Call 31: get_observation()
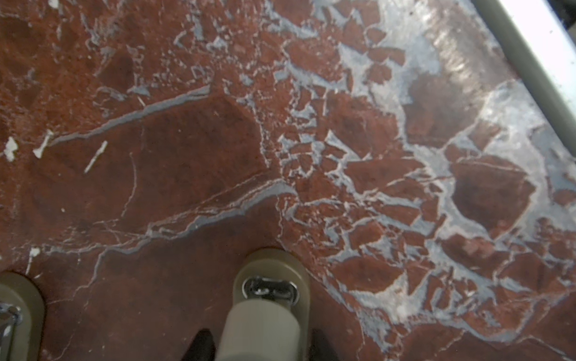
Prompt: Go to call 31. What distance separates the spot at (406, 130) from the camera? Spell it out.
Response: Ten centimetres.

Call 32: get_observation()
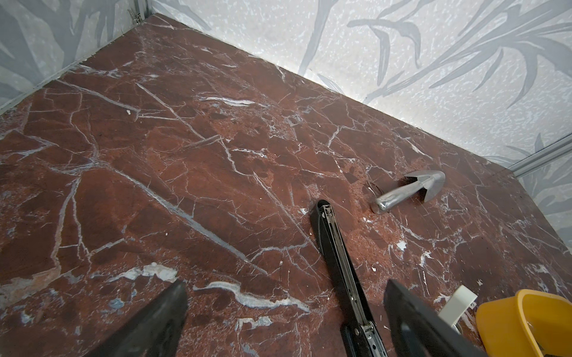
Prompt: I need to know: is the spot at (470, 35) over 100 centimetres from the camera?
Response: No.

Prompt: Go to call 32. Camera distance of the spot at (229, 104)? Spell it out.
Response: Thirty-six centimetres.

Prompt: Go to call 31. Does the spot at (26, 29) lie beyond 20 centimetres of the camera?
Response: No.

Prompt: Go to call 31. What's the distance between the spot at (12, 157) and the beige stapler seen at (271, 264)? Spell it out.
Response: Eleven centimetres.

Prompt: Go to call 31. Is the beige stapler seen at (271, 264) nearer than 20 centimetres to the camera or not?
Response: Yes.

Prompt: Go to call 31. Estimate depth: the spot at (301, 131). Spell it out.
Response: Ten centimetres.

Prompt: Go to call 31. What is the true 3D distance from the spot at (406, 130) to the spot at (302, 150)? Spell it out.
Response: Three centimetres.

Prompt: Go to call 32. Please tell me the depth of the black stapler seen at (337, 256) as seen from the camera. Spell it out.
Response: Twenty-five centimetres.

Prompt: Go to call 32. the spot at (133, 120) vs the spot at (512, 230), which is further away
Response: The spot at (512, 230).

